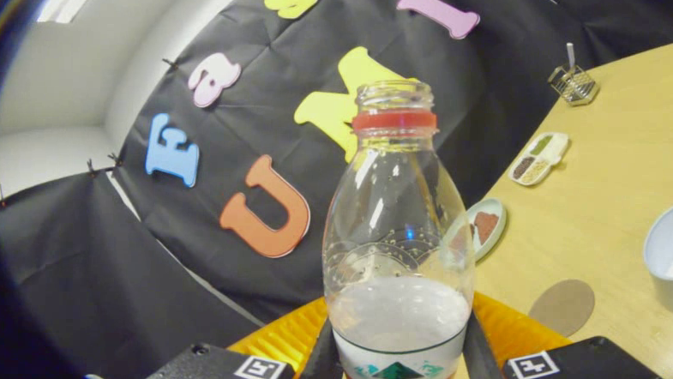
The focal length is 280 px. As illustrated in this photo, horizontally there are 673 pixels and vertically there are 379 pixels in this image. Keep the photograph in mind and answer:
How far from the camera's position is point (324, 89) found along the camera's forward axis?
82.3 centimetres

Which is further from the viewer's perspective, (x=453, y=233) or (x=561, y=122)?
(x=561, y=122)

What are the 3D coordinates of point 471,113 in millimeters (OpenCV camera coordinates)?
(374, -252, 706)

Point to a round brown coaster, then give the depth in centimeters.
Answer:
(562, 307), 22.4 centimeters

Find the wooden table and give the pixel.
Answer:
[645, 149]

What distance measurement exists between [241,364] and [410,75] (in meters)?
0.855

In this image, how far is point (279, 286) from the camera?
0.887 meters

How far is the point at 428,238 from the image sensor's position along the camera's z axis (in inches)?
3.49

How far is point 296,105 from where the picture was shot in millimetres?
847

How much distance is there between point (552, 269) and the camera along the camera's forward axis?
29.0cm

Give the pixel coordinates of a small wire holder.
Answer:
(573, 83)

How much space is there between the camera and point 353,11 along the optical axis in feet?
2.583

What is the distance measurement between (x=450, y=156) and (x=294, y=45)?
0.670 m

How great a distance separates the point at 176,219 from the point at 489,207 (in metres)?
1.056

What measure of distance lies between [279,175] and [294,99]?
27.8 cm

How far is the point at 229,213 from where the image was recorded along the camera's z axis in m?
0.915

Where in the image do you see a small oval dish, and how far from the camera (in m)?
(485,225), 0.528 m

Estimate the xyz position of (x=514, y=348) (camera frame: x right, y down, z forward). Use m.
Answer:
(0.060, 0.068, 0.071)

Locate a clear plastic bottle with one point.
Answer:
(398, 251)

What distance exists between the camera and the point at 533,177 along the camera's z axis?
50.4 cm

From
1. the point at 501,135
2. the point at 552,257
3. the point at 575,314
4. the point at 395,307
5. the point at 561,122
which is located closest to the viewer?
the point at 395,307

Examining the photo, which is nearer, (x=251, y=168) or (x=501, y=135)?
(x=501, y=135)
